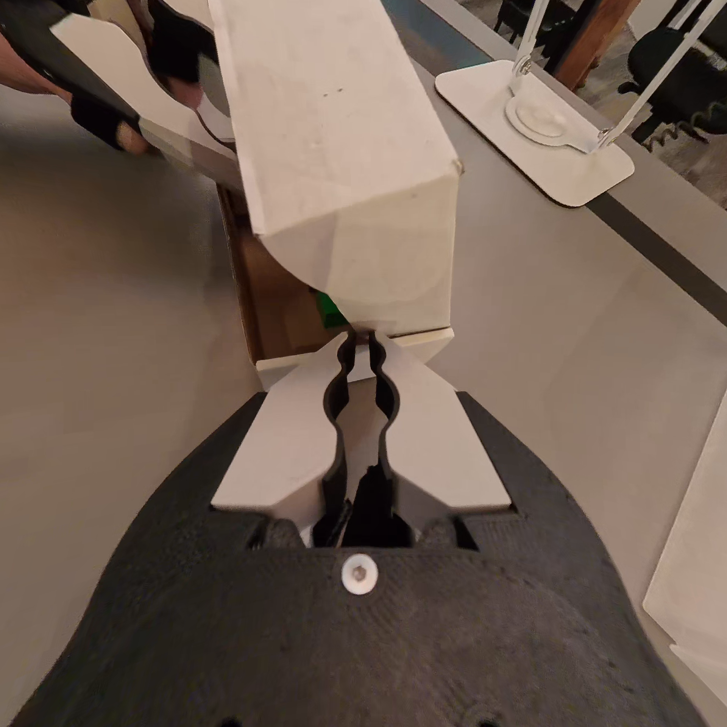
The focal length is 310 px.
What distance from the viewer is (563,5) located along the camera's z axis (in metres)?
1.413

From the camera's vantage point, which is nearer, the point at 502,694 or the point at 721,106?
the point at 502,694

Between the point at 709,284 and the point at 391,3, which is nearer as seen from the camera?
the point at 709,284

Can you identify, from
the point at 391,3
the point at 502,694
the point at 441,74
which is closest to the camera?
the point at 502,694

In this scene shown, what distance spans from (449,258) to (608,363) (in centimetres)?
23.4

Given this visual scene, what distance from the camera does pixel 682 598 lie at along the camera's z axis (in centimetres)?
18.9

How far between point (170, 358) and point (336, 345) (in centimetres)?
12.6

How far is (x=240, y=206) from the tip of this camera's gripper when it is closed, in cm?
15.5

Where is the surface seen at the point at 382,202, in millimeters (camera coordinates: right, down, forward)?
(4, -38, 71)

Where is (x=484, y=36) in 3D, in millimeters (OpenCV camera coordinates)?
(170, -459, 428)

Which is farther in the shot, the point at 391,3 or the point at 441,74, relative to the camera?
the point at 391,3

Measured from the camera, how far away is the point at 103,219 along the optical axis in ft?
0.690

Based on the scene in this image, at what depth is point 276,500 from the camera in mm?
64

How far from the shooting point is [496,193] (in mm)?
303

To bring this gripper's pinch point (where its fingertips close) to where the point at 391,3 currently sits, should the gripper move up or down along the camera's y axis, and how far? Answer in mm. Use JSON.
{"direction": "up", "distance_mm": 469}

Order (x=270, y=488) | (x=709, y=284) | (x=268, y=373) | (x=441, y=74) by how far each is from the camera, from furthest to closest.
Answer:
1. (x=441, y=74)
2. (x=709, y=284)
3. (x=268, y=373)
4. (x=270, y=488)

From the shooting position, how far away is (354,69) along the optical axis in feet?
0.268

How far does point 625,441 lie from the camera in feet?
0.736

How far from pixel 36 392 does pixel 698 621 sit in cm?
40.2

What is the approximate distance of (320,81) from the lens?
83 mm

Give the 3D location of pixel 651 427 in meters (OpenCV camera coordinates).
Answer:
(0.220, 0.049, 0.233)

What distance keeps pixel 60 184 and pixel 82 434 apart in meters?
0.183

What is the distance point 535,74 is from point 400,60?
0.504 meters

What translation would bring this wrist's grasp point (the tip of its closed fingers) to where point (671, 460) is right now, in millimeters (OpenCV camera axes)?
(227, 87, 73)

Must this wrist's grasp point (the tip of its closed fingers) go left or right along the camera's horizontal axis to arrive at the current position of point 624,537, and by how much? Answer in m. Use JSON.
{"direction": "right", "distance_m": 0.168}

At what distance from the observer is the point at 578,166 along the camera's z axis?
1.121 feet

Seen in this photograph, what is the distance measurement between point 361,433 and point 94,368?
0.523ft
